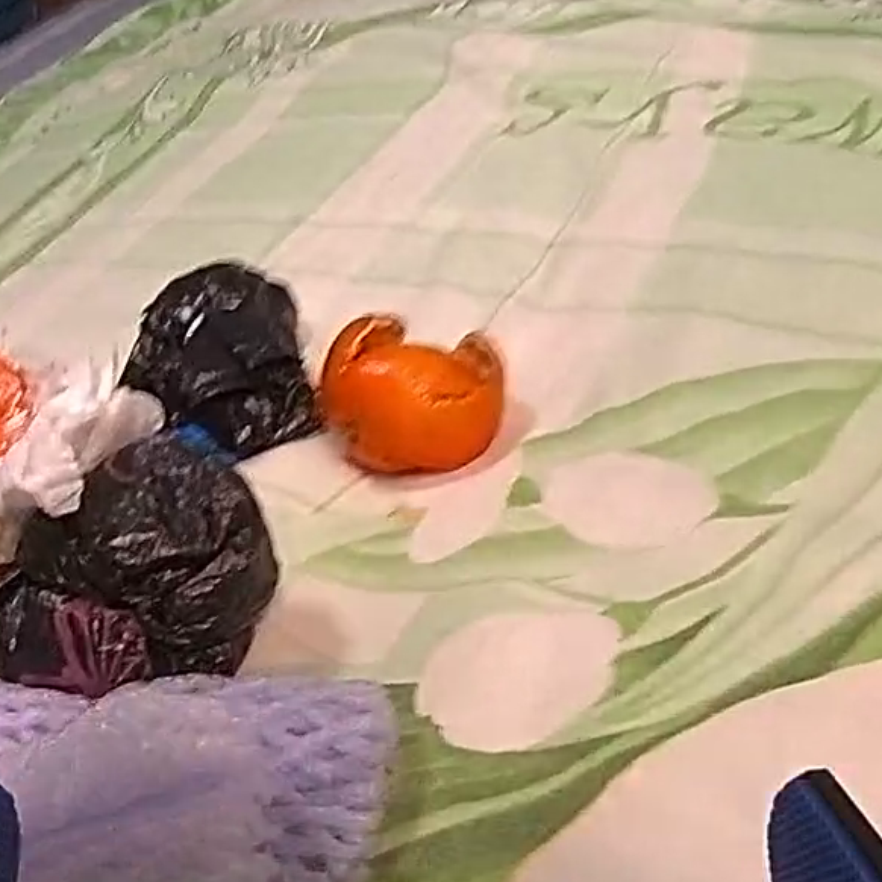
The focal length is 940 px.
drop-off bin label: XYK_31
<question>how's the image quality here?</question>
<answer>It's a bit soft and smeary, with fine detail lost, but the main objects are easy to make out.</answer>
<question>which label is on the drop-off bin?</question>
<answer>XYK_31</answer>
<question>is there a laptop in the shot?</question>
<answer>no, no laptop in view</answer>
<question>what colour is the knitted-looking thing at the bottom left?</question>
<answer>pale purple</answer>
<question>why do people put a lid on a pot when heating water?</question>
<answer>It traps heat and steam, so the water boils sooner.</answer>
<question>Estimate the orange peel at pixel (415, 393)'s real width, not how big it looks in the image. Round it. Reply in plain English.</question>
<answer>The breadth of the orange peel at pixel (415, 393) is about 6 cm.</answer>
